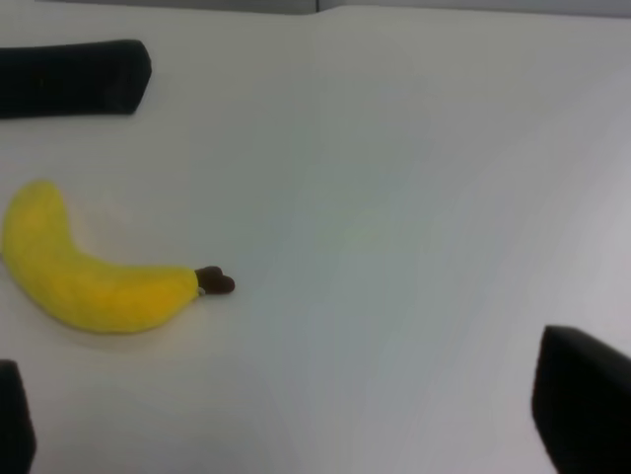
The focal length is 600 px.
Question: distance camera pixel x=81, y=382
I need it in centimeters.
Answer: roughly 37.7 centimeters

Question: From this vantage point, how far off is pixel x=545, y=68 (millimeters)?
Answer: roughly 522 millimeters

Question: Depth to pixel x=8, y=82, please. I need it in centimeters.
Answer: roughly 50.0 centimeters

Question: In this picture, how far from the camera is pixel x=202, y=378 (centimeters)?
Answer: roughly 37.5 centimeters

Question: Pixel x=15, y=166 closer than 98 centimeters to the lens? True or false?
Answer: true

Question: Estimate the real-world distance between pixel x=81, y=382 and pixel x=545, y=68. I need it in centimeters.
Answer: roughly 43.9 centimeters

